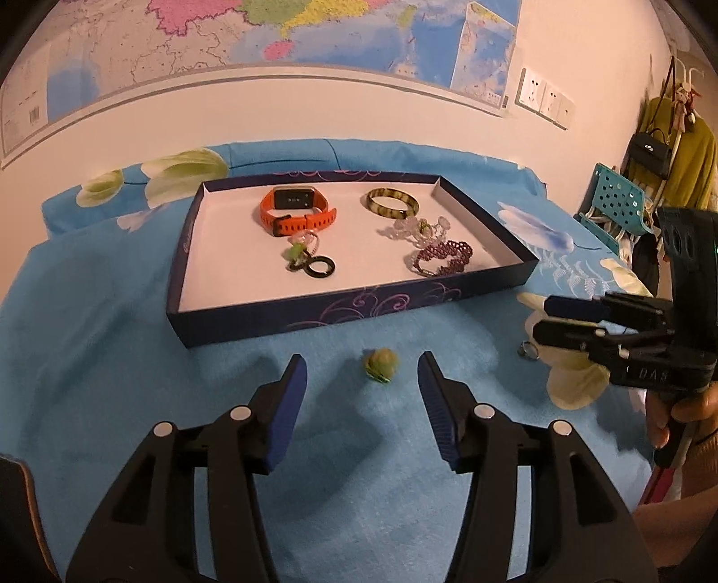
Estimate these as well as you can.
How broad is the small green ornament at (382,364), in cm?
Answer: Best guess: 1.9 centimeters.
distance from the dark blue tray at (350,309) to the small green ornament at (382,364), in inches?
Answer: approx 1.5 inches
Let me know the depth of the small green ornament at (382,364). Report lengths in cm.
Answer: Roughly 15.3 centimeters from the viewpoint.
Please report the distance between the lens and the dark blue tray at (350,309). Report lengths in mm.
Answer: About 169 millimeters.
